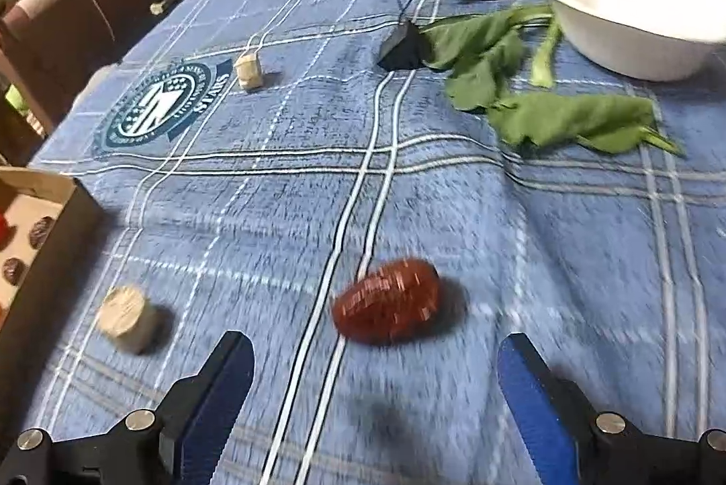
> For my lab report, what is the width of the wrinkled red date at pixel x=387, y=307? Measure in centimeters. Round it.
Looks like 3 cm.
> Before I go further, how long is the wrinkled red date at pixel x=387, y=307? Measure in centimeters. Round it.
Around 4 cm, longest side.
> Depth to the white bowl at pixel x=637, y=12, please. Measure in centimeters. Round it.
The depth is 22 cm.
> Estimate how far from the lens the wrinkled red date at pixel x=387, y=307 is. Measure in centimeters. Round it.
Its depth is about 14 cm.
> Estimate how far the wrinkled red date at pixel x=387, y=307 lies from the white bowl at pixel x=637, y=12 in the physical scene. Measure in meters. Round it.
roughly 0.28 m
